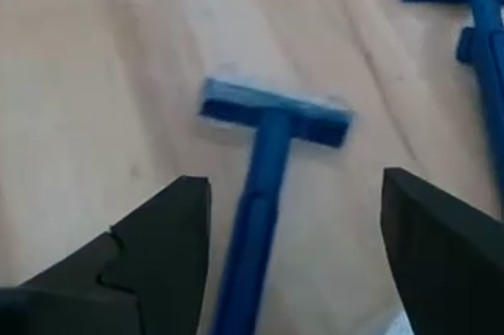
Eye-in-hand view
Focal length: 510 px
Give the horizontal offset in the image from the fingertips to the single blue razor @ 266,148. 0.5 cm left.
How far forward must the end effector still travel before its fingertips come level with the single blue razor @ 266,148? About 2.4 cm.
